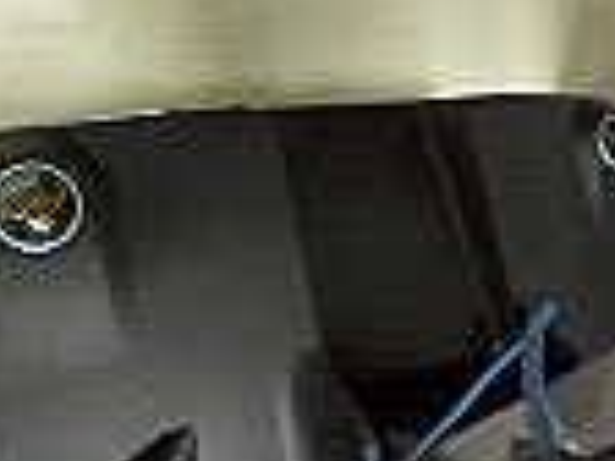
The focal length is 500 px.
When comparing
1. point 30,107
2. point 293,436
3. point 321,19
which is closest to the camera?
point 293,436

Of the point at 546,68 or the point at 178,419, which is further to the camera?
the point at 546,68

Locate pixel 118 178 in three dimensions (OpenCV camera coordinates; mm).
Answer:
(-125, -34, 319)

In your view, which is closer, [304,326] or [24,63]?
[304,326]

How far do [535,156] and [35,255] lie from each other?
44.0 centimetres

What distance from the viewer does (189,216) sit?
33.4cm

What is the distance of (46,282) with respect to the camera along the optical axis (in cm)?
29.2

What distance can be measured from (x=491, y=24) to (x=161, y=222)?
792 millimetres

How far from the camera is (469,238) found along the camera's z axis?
471mm

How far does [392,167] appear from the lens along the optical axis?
0.467m

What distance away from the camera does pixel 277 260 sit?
35.3cm

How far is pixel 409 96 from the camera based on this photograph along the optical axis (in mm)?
805

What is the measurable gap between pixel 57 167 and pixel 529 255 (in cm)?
39.8

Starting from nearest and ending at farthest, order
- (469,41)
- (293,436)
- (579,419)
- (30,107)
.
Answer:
(579,419), (293,436), (30,107), (469,41)

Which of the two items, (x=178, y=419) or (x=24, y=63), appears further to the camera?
(x=24, y=63)

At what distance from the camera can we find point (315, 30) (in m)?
0.733

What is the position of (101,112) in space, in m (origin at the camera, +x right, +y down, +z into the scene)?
(-0.250, -0.144, 0.587)

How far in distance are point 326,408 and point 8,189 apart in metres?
0.241

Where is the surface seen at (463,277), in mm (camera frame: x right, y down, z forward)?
(141, 43, 466)

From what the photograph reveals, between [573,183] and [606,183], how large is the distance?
4.5 centimetres

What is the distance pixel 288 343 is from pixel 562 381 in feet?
0.542

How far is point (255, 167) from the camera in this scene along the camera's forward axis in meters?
0.359

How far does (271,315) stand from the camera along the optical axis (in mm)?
344
